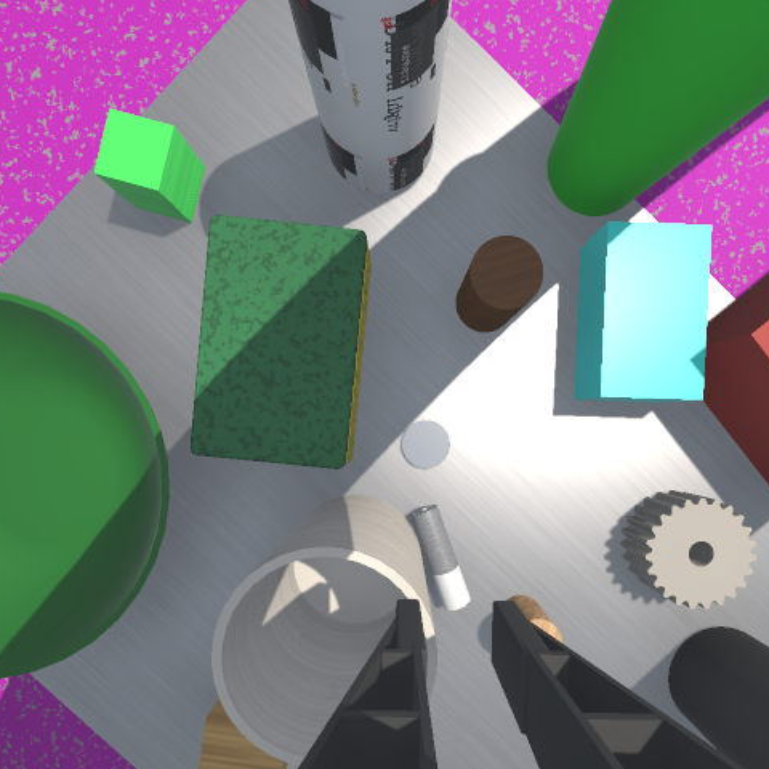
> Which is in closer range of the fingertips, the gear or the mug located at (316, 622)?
mug
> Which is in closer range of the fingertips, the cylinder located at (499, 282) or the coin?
coin
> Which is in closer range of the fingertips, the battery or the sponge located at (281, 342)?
battery
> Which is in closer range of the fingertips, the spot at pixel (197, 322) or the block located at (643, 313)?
block located at (643, 313)
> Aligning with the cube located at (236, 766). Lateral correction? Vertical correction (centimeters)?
9 to the left, 9 down
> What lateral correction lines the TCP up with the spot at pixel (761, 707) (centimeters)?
13 to the right
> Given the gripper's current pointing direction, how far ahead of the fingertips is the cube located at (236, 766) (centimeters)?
6
